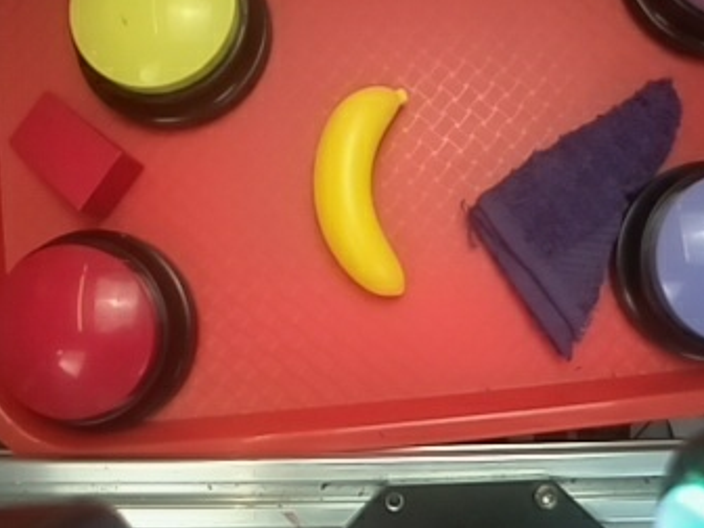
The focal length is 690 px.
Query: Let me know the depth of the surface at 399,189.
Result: about 29.8 cm
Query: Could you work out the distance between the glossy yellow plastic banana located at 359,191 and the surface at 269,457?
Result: about 11.5 cm
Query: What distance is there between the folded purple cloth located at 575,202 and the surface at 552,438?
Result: about 10.0 cm
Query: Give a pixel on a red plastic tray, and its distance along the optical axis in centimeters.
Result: 407,390, 29.0 cm
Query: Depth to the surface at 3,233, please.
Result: about 30.4 cm
